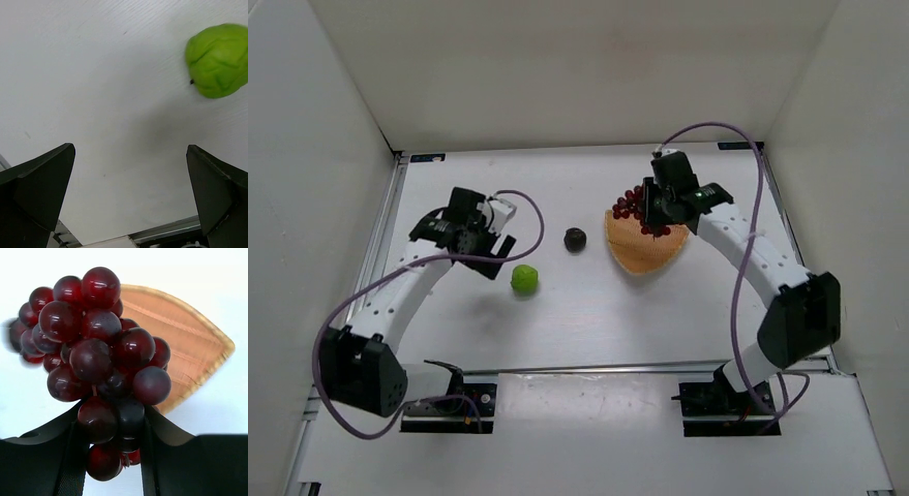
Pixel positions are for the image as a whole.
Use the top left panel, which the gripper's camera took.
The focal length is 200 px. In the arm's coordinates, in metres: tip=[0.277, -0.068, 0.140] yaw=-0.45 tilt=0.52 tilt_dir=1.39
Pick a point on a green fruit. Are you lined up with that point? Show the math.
Green fruit: at (223, 59)
Where the gripper would land: (148, 101)
Gap right in the image ≈ 0.071 m
Gap up in the image ≈ 0.059 m
Image right, in the arm's axes = (cos(yaw), sin(yaw)) = (cos(-0.45), sin(-0.45)) = (0.900, -0.435)
Image up, in the arm's axes = (-sin(yaw), cos(yaw)) = (0.435, 0.900)
Move = gap right × image right + gap up × image up = 0.071 × (0.900, -0.435) + 0.059 × (0.435, 0.900) = (0.090, 0.022) m
Goal = tip + move = (0.277, -0.068) + (0.090, 0.022) = (0.367, -0.046) m
Length of the move = √(0.090² + 0.022²) = 0.093 m
Lined up (within 0.02 m)? 0.093 ≥ 0.02, so no
